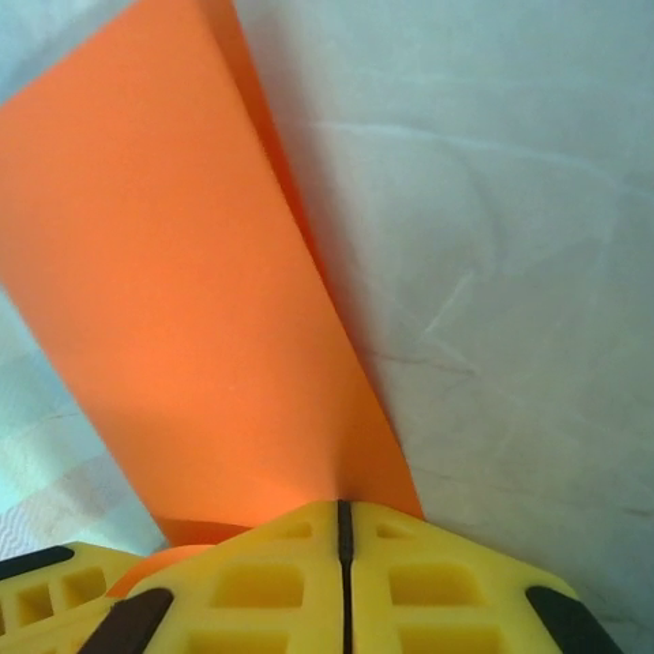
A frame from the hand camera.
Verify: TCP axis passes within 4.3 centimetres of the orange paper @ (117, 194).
no

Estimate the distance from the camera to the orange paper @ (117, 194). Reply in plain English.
Around 8.6 centimetres.

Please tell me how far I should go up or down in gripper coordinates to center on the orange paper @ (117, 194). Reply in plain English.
Move 5.4 centimetres up.

